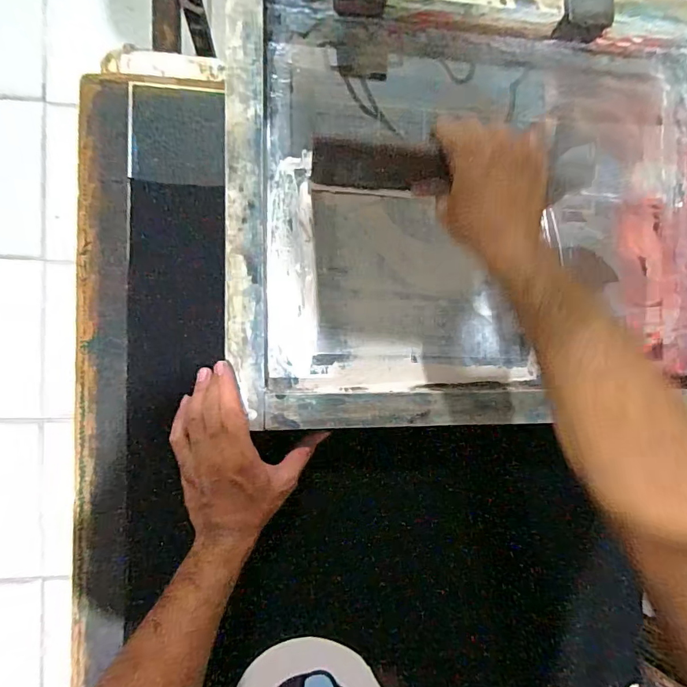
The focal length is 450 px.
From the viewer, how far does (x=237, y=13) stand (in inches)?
17.96

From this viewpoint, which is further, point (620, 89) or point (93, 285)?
point (620, 89)

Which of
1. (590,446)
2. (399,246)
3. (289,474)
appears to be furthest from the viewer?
(399,246)

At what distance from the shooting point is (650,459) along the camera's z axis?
0.247m

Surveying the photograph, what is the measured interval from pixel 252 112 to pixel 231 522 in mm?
386

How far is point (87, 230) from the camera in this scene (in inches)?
18.23

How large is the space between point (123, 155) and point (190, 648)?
45.2 centimetres

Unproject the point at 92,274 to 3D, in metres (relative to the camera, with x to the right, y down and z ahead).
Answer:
(-0.245, -0.065, 0.459)

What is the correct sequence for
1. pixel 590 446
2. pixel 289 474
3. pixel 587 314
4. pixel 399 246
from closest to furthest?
pixel 590 446
pixel 587 314
pixel 289 474
pixel 399 246

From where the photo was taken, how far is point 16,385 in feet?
4.318

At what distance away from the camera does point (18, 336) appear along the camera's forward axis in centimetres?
133.3

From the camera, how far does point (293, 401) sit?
435 mm

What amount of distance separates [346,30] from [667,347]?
0.507 meters

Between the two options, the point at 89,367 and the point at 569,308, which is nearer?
the point at 569,308

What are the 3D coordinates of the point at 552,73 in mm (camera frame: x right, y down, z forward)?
(238, -304, 524)

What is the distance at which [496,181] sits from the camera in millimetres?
351

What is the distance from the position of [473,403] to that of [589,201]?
271 mm

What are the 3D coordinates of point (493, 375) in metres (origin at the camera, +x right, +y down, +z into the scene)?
(0.170, 0.038, 0.499)

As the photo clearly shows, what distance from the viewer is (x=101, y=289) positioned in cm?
45.8

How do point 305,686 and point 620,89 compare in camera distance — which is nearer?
point 305,686

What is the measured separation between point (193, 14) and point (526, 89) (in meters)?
0.462

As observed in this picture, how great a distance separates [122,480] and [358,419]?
241 millimetres

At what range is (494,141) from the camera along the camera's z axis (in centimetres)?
37.0
